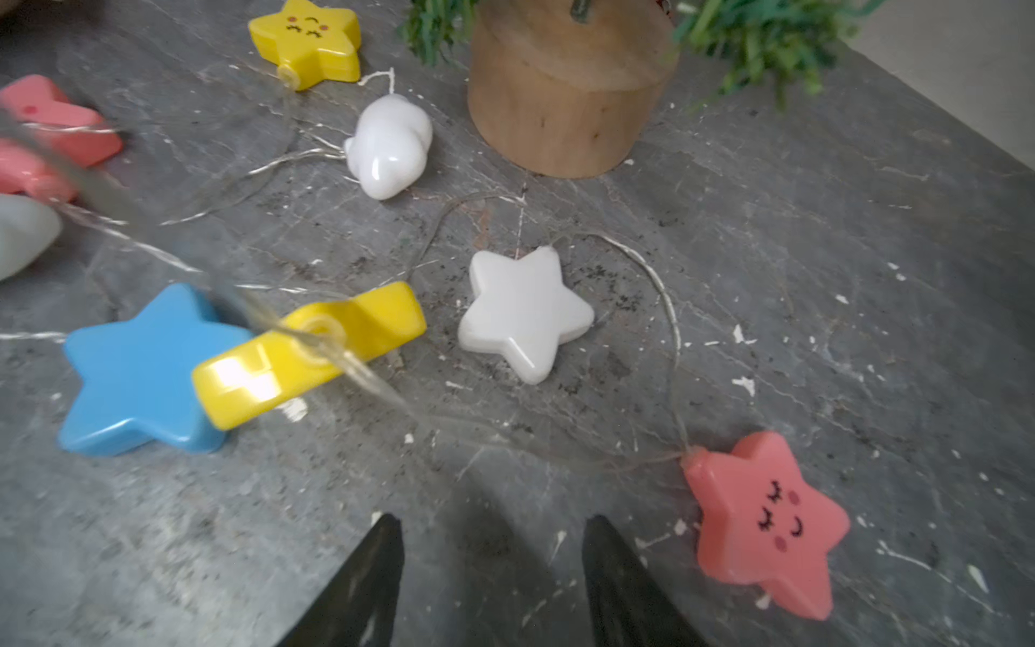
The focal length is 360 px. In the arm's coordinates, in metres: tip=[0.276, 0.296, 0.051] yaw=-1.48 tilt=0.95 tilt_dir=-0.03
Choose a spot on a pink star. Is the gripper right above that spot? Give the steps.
Pink star: pixel (774, 527)
Going straight down, the gripper lands at: (482, 528)
Gap right in the picture ≈ 0.101 m
Gap up in the picture ≈ 0.001 m
Picture right, in the arm's axes = (cos(yaw), sin(yaw)) = (cos(-1.48), sin(-1.48)) = (0.091, -0.996)
Picture up, in the arm's axes = (-sin(yaw), cos(yaw)) = (0.996, 0.091)
Move = gap right × picture right + gap up × picture up = 0.101 × (0.091, -0.996) + 0.001 × (0.996, 0.091) = (0.010, -0.101) m
New position = tip + move = (0.276, 0.296) + (0.010, -0.101) = (0.286, 0.195) m
Length of the move = √(0.010² + (-0.101)²) = 0.101 m
Lined up (within 0.02 m)? 0.101 ≥ 0.02, so no
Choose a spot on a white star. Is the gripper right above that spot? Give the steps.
White star: pixel (526, 313)
Going straight down, the gripper lands at: (482, 528)
Gap right in the picture ≈ 0.014 m
Gap up in the picture ≈ 0.074 m
Picture right, in the arm's axes = (cos(yaw), sin(yaw)) = (cos(-1.48), sin(-1.48)) = (0.091, -0.996)
Picture up, in the arm's axes = (-sin(yaw), cos(yaw)) = (0.996, 0.091)
Move = gap right × picture right + gap up × picture up = 0.014 × (0.091, -0.996) + 0.074 × (0.996, 0.091) = (0.075, -0.007) m
New position = tip + move = (0.276, 0.296) + (0.075, -0.007) = (0.351, 0.289) m
Length of the move = √(0.075² + (-0.007)²) = 0.075 m
Lined up (within 0.02 m)? 0.075 ≥ 0.02, so no
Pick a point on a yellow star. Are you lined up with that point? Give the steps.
Yellow star: pixel (307, 39)
Going straight down, the gripper lands at: (482, 528)
Gap right in the picture ≈ -0.104 m
Gap up in the picture ≈ 0.216 m
Picture right, in the arm's axes = (cos(yaw), sin(yaw)) = (cos(-1.48), sin(-1.48)) = (0.091, -0.996)
Picture up, in the arm's axes = (-sin(yaw), cos(yaw)) = (0.996, 0.091)
Move = gap right × picture right + gap up × picture up = -0.104 × (0.091, -0.996) + 0.216 × (0.996, 0.091) = (0.206, 0.123) m
New position = tip + move = (0.276, 0.296) + (0.206, 0.123) = (0.482, 0.419) m
Length of the move = √(0.206² + 0.123²) = 0.240 m
Lined up (within 0.02 m)? 0.240 ≥ 0.02, so no
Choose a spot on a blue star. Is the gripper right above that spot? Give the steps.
Blue star: pixel (135, 360)
Going straight down, the gripper lands at: (482, 528)
Gap right in the picture ≈ -0.119 m
Gap up in the picture ≈ 0.045 m
Picture right, in the arm's axes = (cos(yaw), sin(yaw)) = (cos(-1.48), sin(-1.48)) = (0.091, -0.996)
Picture up, in the arm's axes = (-sin(yaw), cos(yaw)) = (0.996, 0.091)
Move = gap right × picture right + gap up × picture up = -0.119 × (0.091, -0.996) + 0.045 × (0.996, 0.091) = (0.034, 0.123) m
New position = tip + move = (0.276, 0.296) + (0.034, 0.123) = (0.310, 0.419) m
Length of the move = √(0.034² + 0.123²) = 0.128 m
Lined up (within 0.02 m)? 0.128 ≥ 0.02, so no
